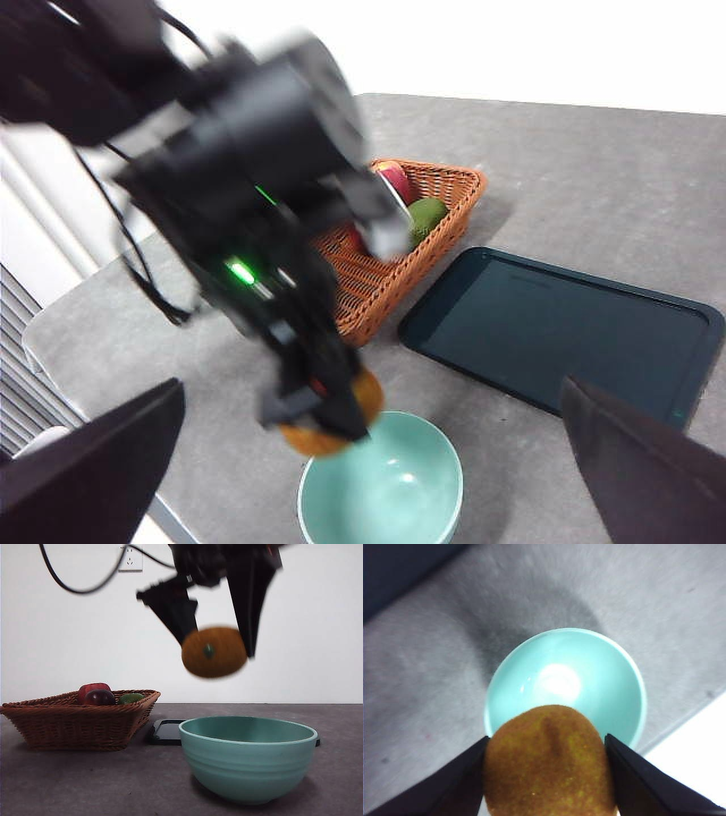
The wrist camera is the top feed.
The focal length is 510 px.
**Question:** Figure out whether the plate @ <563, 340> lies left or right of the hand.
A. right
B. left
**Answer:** A

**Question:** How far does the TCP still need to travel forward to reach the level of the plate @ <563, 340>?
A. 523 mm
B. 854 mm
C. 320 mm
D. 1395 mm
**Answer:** C

